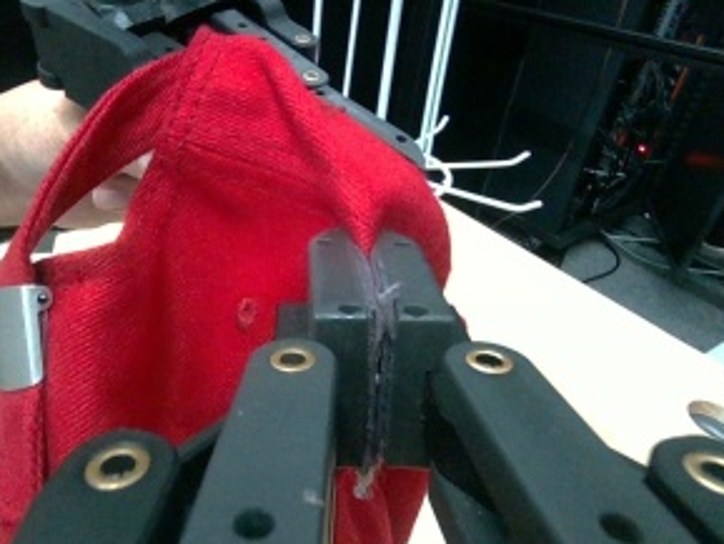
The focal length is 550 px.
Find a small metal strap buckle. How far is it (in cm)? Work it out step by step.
Location: (13, 334)
Edges: (17, 287), (17, 389)
Size in the image = 389 − 287 = 102 px
Real size ≈ 1.9 cm
Distance = focal length × real size ÷ size in the image = 550 × 1.9 ÷ 102 = 10.2 cm
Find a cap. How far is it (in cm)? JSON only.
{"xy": [201, 261], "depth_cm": 12.0}
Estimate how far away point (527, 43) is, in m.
1.571
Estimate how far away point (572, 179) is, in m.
1.643
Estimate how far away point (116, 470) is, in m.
0.057
